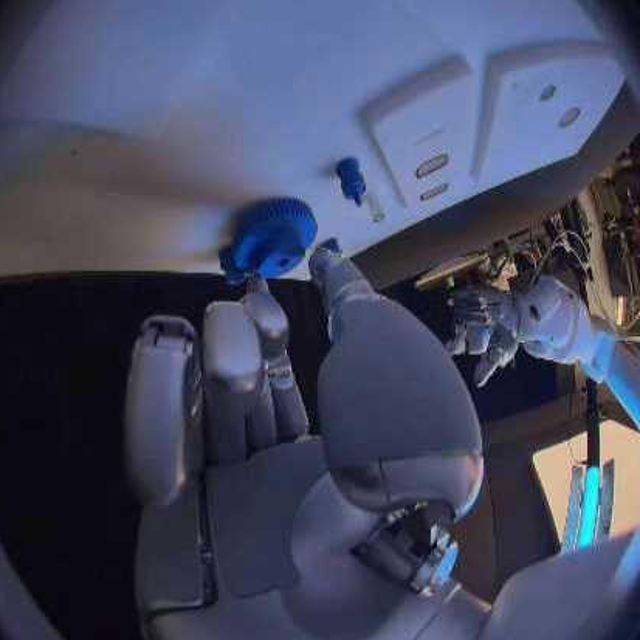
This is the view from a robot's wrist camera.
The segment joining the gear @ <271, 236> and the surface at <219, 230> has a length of 3.7 cm.
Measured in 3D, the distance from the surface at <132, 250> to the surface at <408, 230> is 26.5 cm.
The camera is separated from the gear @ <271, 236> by 12.3 cm.
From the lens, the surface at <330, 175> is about 11.1 cm away.
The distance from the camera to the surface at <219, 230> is 12.3 cm.
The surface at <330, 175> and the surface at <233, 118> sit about 6.5 cm from each other.
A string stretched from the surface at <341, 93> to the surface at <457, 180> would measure 13.2 cm.
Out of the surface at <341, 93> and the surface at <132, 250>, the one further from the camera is the surface at <132, 250>.
